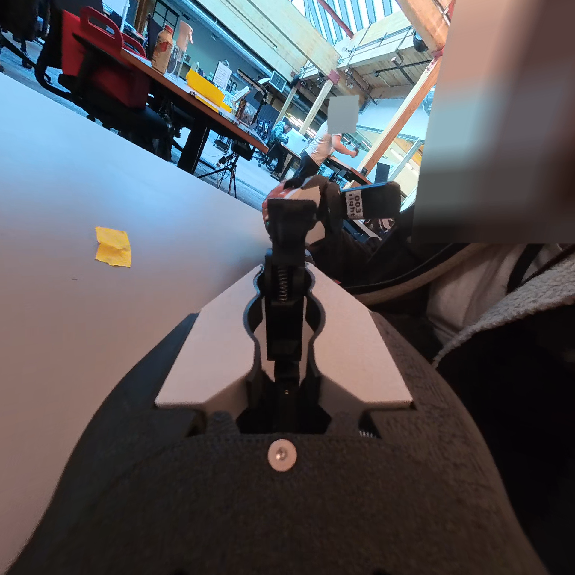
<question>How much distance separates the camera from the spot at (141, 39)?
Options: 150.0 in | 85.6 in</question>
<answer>150.0 in</answer>
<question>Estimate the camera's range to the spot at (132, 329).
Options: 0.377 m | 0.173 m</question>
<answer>0.173 m</answer>
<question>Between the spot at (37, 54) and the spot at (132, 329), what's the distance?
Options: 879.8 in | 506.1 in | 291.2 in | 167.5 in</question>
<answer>167.5 in</answer>
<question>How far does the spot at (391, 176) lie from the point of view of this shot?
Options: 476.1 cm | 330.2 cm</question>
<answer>476.1 cm</answer>
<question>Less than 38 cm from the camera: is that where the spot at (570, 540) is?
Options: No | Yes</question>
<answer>Yes</answer>
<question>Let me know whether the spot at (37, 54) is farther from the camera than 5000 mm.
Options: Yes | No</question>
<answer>No</answer>
